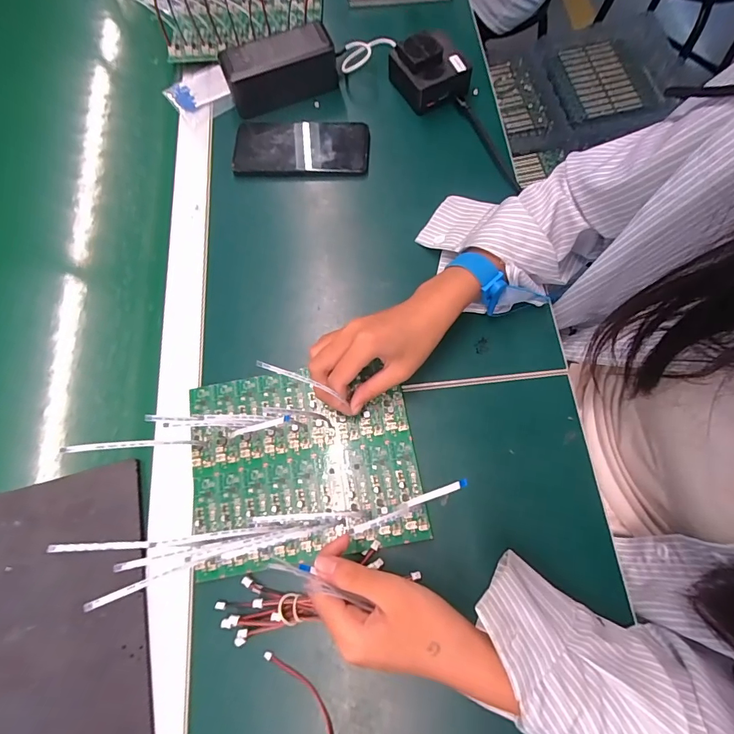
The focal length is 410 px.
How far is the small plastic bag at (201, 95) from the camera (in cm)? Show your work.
Edge pixels: (163, 95), (223, 72)
Actual span ≈ 8.1 cm
Apparent span = √((223 − 163)² + (95 − 72)²) = 64 px
Depth = focal length × actual span / apparent span = 410 × 8.1 / 64 = 51.9 cm
